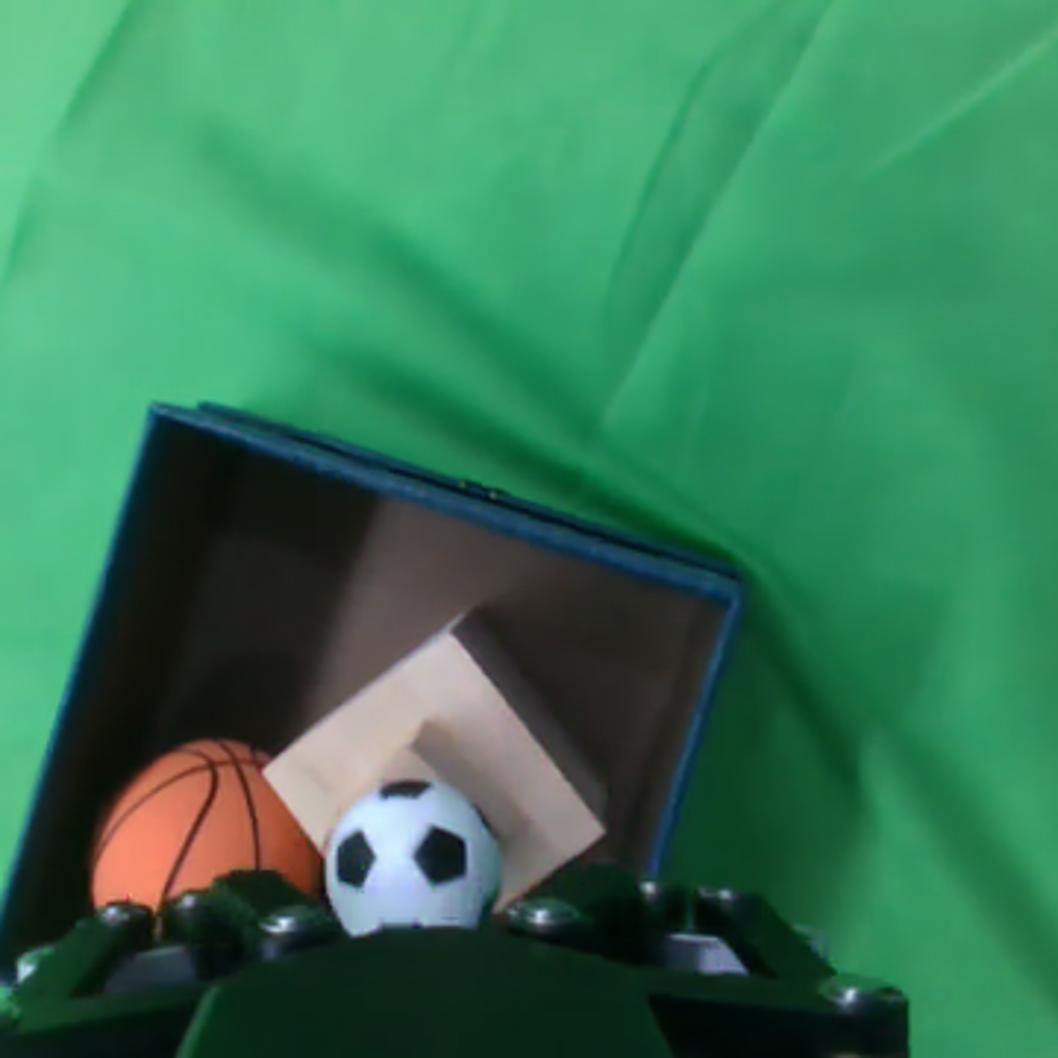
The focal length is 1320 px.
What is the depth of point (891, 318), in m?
0.368
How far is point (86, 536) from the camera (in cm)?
39.3
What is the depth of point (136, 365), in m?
0.390
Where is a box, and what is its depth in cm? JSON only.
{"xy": [301, 556], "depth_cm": 38.2}
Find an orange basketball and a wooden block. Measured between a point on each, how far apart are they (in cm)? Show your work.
Orange basketball: at (195, 824), depth ≈ 32.8 cm
Wooden block: at (451, 721), depth ≈ 31.5 cm
Offset in the image plane ≈ 6.9 cm
Depth offset = 32.8 - 31.5 = 1.3 cm
Total distance = sqrt(offset in the image plane^2 + depth offset^2) = sqrt(6.9^2 + 1.3^2) = 7.0 cm
